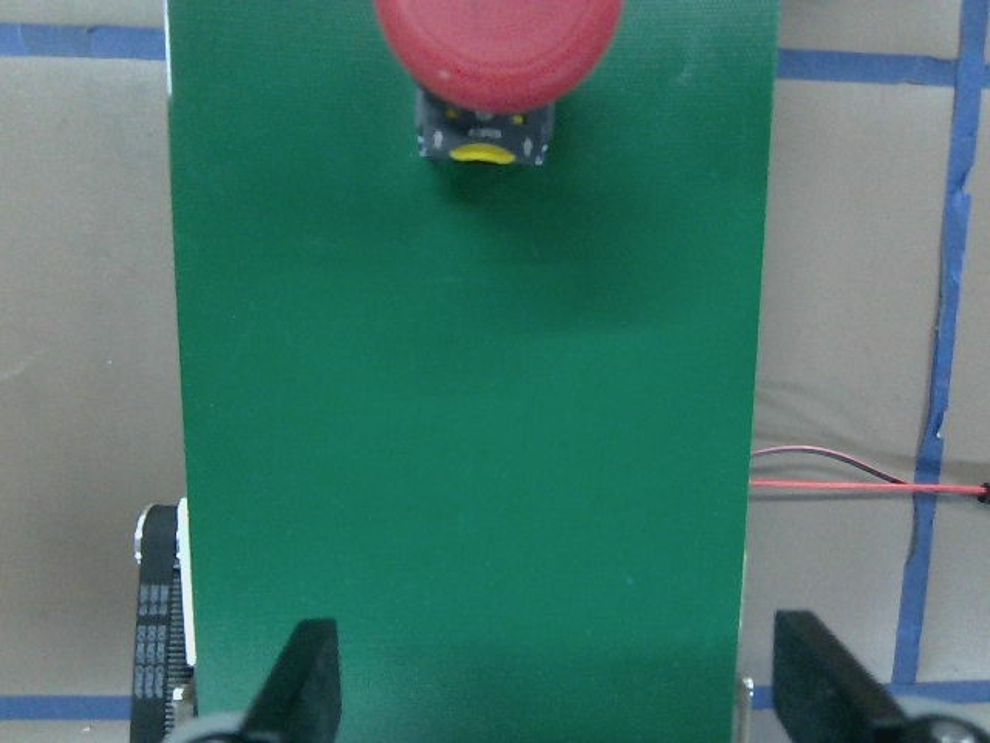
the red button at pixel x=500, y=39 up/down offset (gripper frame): 12cm up
